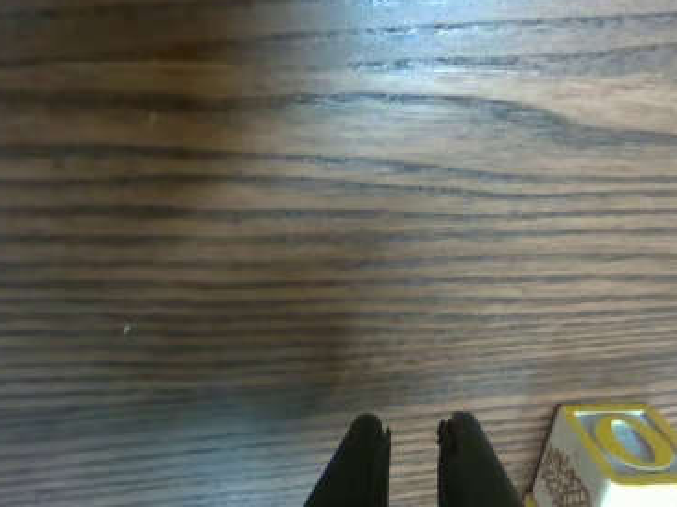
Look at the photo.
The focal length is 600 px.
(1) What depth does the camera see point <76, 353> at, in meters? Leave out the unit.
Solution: 0.134
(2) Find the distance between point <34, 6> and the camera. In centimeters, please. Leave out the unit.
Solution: 10.6
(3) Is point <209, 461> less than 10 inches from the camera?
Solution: yep
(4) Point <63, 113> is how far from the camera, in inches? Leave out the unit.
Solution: 4.5
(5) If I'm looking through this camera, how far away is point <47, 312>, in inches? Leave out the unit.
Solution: 5.1
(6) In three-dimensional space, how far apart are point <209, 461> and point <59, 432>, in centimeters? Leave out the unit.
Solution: 3.4
